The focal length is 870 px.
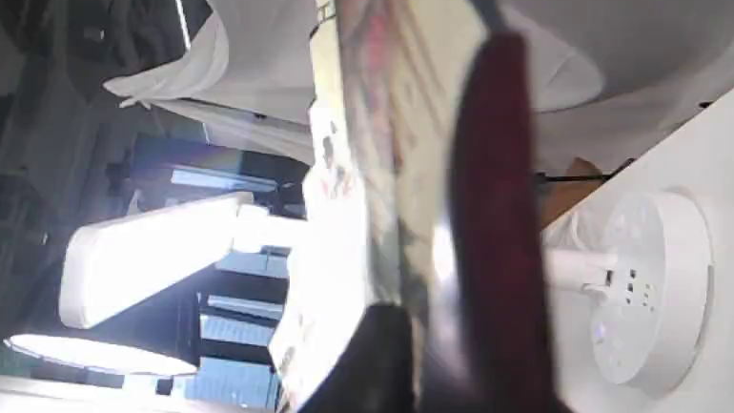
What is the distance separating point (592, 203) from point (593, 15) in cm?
143.5

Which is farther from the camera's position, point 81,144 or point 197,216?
point 81,144

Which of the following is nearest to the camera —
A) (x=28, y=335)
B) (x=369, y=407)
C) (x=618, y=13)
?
(x=369, y=407)

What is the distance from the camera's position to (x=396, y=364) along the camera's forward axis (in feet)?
0.316

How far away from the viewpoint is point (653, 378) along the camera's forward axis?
59.8 centimetres

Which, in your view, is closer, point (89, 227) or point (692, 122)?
point (89, 227)

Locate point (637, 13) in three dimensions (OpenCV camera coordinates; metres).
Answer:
(0.678, -0.483, 2.098)

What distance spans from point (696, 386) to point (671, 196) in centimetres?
13.8

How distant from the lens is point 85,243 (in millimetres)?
352

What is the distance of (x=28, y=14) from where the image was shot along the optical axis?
618.3cm

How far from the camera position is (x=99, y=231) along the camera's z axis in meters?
0.365

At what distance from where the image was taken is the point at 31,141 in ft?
19.656

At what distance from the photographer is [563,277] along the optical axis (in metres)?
0.676

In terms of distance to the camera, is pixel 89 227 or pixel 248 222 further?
pixel 248 222

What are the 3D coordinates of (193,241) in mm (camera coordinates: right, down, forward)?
(-98, 20, 499)

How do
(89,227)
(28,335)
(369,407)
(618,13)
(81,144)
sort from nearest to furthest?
(369,407) → (89,227) → (618,13) → (28,335) → (81,144)

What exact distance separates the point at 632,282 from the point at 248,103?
2426 mm

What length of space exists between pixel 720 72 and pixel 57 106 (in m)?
4.942

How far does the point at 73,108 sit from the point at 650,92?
4.700 metres

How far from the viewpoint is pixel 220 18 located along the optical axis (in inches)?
95.08

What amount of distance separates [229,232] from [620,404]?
350mm

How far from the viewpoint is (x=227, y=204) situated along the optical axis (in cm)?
57.4

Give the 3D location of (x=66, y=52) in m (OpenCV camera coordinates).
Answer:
(-2.139, -1.102, 6.291)
